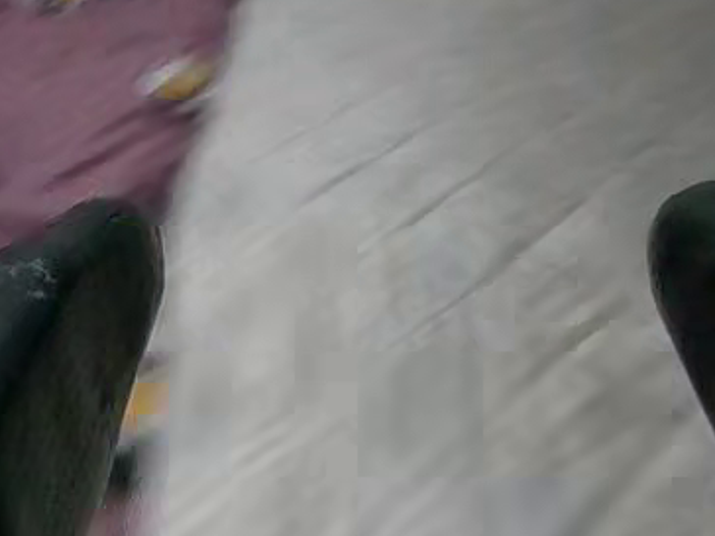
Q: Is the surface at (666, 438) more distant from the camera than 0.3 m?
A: Yep.
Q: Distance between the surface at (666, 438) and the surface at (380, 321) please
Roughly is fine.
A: ~0.22 m.
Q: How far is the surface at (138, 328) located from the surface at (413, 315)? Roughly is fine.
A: ~0.55 m.
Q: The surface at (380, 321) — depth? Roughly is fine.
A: ~0.63 m.
